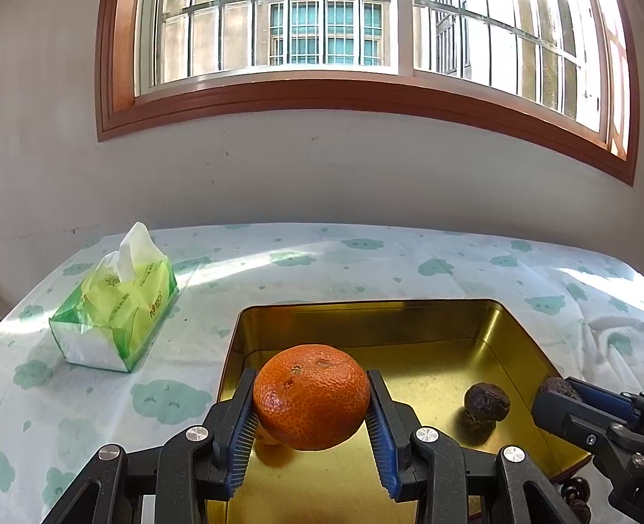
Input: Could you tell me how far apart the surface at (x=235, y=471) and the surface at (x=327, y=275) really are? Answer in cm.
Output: They're about 32.4 centimeters apart.
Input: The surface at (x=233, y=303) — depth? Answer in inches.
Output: Somewhere near 12.7 inches.
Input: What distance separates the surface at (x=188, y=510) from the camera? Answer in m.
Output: Its depth is about 0.043 meters.
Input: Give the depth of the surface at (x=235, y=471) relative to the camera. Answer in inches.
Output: The surface at (x=235, y=471) sits about 2.6 inches away.
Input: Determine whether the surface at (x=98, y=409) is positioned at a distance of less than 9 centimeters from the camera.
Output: No
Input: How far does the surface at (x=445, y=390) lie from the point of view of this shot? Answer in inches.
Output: It's roughly 8.6 inches from the lens.
